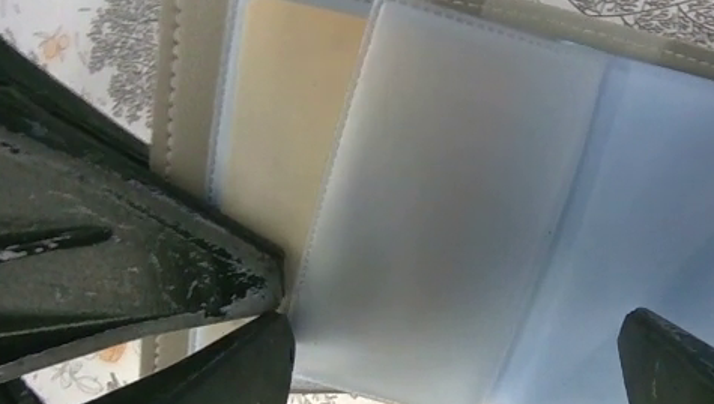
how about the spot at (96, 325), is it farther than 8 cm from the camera yes
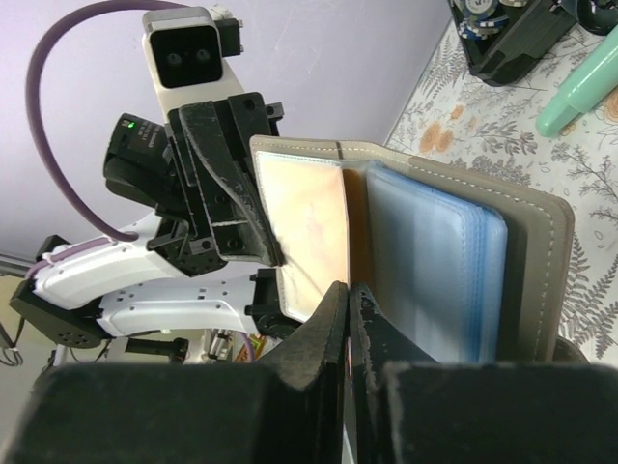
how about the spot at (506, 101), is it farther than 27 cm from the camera yes
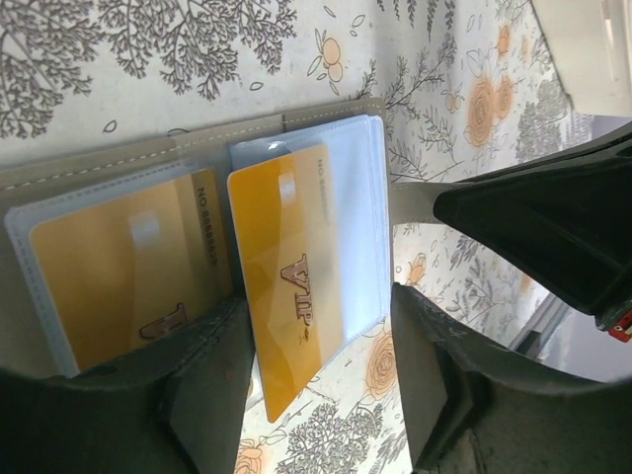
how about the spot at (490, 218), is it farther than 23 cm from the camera no
